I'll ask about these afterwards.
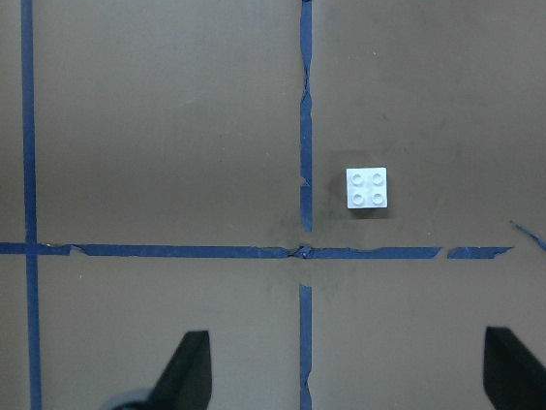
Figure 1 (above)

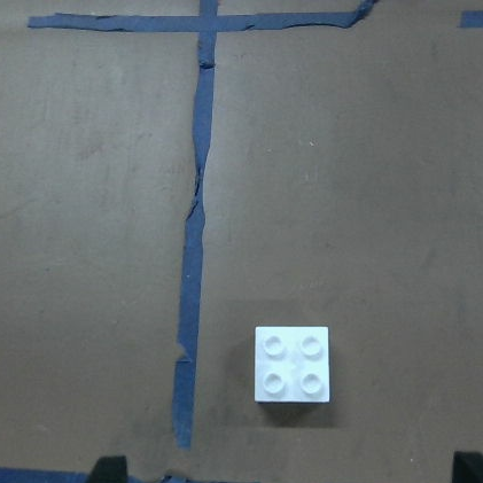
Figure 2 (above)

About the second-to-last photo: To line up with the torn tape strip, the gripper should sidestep right.
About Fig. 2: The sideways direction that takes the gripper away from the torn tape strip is left.
